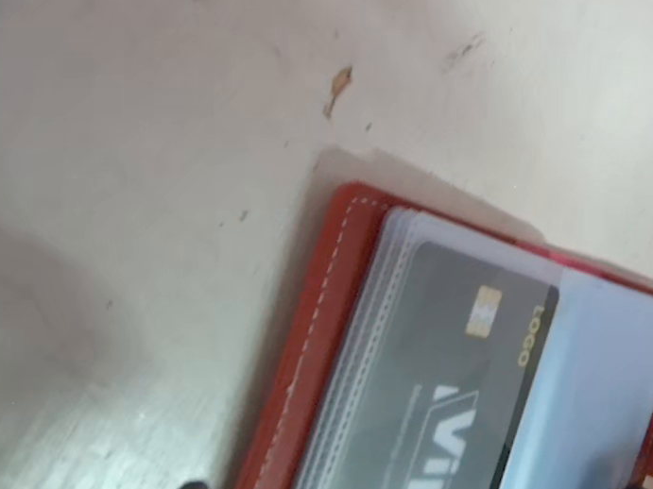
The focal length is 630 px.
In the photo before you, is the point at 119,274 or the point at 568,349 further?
the point at 568,349

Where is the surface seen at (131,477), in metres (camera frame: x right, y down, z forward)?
(-0.032, 0.038, 0.133)

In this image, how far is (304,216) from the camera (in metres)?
0.137

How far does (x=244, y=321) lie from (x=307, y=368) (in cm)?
1.5

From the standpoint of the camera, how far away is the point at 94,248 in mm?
120

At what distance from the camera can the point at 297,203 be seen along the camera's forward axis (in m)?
0.136

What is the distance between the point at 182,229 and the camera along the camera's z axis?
0.126m

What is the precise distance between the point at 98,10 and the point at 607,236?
5.93 inches

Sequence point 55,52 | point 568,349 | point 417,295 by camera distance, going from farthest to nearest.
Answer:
1. point 568,349
2. point 417,295
3. point 55,52

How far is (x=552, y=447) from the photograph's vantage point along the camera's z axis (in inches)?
7.08

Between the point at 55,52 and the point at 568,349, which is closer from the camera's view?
the point at 55,52

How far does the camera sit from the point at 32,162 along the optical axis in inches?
4.42

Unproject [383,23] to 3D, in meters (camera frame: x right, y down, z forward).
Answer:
(0.013, -0.045, 0.135)

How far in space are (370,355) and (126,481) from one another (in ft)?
0.156

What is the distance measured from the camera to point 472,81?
149 millimetres

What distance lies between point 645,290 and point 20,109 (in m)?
0.182

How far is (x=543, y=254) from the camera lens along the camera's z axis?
174 millimetres

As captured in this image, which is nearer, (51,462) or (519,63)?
(51,462)

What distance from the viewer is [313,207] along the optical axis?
0.138m

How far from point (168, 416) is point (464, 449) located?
2.73 inches

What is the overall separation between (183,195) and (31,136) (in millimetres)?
24

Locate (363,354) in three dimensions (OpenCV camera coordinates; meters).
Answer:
(0.009, 0.021, 0.139)

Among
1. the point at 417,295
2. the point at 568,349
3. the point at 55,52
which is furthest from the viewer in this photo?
the point at 568,349
